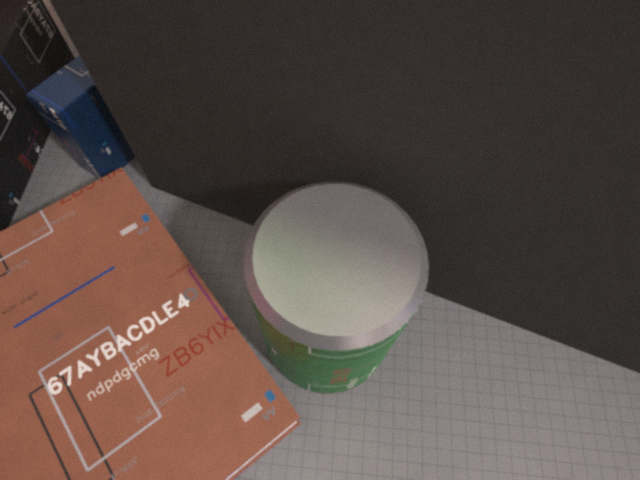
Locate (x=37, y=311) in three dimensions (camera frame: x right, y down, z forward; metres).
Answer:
(-0.151, 0.038, 0.238)

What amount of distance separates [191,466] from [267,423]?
0.128 ft

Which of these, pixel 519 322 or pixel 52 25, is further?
pixel 52 25

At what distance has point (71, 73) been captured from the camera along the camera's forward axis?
0.269 metres

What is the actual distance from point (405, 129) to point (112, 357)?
0.598ft

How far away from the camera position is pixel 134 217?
26.6cm

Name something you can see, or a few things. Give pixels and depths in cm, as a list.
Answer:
- can (333, 282): 16.8 cm

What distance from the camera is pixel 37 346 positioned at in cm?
22.9

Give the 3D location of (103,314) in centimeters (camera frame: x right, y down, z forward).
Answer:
(-11.6, 4.0, 23.8)

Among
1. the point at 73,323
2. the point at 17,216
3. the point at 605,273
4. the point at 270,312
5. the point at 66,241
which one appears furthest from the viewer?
the point at 17,216

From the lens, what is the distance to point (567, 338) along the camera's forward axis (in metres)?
0.263

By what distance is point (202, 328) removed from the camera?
9.27 inches

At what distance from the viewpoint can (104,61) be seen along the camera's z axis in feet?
0.697

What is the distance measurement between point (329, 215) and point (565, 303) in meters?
0.141

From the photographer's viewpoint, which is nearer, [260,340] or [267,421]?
[267,421]

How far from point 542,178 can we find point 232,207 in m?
0.190

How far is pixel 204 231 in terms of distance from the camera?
301mm

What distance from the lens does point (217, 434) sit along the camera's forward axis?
0.695 feet
